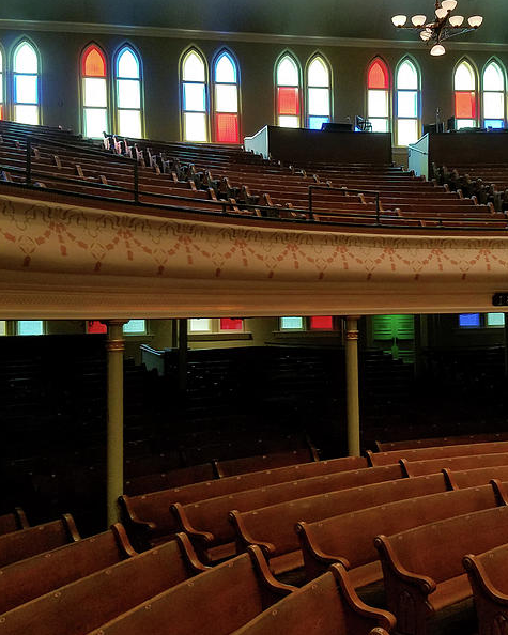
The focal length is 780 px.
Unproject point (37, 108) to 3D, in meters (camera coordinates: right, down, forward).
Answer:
(-5.07, -4.93, 18.63)

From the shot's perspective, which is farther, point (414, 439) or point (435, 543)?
point (414, 439)

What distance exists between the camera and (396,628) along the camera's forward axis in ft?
16.0

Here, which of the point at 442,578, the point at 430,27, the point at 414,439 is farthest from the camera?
the point at 430,27

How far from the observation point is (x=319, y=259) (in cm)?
854

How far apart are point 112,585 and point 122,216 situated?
3.46m

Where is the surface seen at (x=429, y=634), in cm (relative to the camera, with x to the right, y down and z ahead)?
(115, 208, 519)

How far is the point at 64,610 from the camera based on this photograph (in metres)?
3.86

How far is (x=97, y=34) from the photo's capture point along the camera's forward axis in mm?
18782

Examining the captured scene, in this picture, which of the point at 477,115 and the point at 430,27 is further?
the point at 477,115

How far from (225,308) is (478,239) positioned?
11.2ft

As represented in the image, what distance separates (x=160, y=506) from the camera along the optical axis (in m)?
6.32

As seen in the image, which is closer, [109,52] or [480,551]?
[480,551]

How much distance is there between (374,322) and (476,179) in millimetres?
4987

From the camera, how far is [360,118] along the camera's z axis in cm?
1927

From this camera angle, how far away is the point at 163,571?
177 inches

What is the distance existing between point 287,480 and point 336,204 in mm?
4992

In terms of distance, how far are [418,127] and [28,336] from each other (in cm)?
1134

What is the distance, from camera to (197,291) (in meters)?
7.78

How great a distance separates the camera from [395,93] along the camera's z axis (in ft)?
66.0

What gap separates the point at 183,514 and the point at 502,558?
2295 mm

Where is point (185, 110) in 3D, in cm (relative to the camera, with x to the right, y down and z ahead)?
(-169, -513, 1935)

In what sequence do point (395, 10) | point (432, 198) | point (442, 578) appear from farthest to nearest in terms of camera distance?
point (395, 10), point (432, 198), point (442, 578)
